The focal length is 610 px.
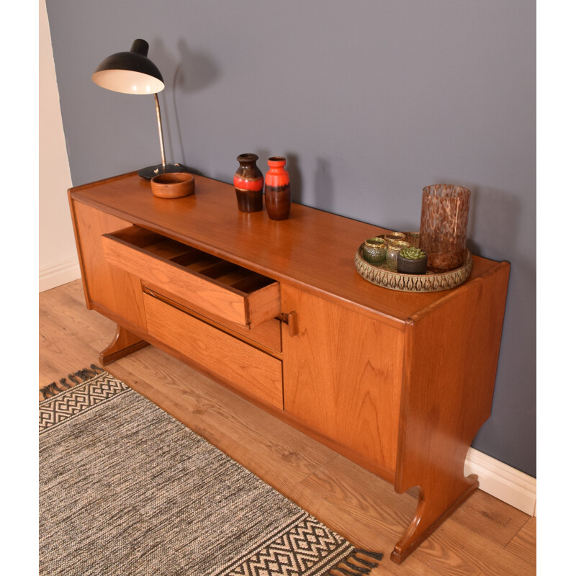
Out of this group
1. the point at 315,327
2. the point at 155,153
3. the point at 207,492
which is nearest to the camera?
the point at 315,327

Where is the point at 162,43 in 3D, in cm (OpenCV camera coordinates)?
(-45, -88, 220)

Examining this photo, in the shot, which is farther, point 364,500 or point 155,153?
point 155,153

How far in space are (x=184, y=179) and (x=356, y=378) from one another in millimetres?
1020

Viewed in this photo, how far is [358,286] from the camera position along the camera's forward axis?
139 cm

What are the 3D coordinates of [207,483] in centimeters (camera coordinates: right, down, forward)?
(-23, 57, 177)

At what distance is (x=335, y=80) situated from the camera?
168cm

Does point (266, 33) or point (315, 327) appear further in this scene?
point (266, 33)

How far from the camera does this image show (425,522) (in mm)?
1565

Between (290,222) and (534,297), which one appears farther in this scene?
(290,222)

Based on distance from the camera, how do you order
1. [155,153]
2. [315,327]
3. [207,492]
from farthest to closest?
[155,153], [207,492], [315,327]

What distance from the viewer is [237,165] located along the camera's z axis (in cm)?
210

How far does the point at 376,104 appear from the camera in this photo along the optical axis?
5.29 feet

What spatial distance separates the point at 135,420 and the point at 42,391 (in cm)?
44

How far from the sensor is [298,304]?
4.84 ft

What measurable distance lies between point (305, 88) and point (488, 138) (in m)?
0.59

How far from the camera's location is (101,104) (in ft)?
8.59

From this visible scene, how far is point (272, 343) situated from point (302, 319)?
0.16 m

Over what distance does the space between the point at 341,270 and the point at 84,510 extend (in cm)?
98

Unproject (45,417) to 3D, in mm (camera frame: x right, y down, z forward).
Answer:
(-832, 446, 2092)

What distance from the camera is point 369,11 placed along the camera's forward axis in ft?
5.02

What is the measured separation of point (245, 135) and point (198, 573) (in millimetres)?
1322

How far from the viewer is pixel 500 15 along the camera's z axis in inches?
51.6
